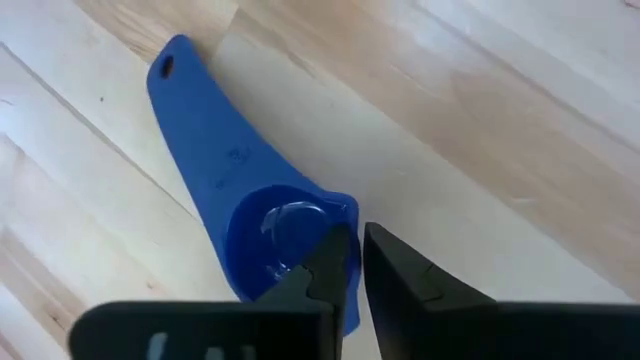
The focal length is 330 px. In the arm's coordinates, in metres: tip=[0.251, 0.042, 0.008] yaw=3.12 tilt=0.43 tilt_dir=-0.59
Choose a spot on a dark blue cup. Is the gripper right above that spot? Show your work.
Dark blue cup: pixel (262, 232)
Where the gripper would land: (368, 225)
Offset right in the image ≈ -0.034 m
Offset up in the image ≈ -0.001 m
Image right, in the arm's axes = (cos(yaw), sin(yaw)) = (cos(3.12), sin(3.12)) = (-1.000, 0.022)
Image up, in the arm's axes = (-sin(yaw), cos(yaw)) = (-0.022, -1.000)
Move = offset right · image right + offset up · image up = -0.034 · (-1.000, 0.022) + (-0.001) · (-0.022, -1.000) = (0.034, 0.000) m
New position = tip + move = (0.251, 0.042) + (0.034, 0.000) = (0.285, 0.042) m
Distance to move = √(0.034² + 0.000²) = 0.034 m
Lined up (within 0.02 m)? 0.034 ≥ 0.02, so no
